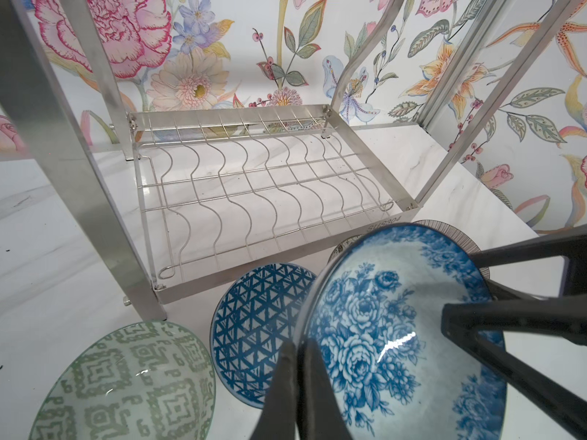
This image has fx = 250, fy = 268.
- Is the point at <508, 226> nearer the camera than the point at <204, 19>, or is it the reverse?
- Should be the point at <204, 19>.
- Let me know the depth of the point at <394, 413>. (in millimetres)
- Approximately 138 mm.
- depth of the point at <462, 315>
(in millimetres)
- Estimated at 119 mm.
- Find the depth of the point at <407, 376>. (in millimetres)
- 144 mm.
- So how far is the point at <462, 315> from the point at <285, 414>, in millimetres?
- ~102 mm
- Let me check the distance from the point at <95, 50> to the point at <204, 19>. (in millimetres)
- Roughly 179 mm in a straight line.
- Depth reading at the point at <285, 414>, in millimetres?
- It's about 63 mm away.
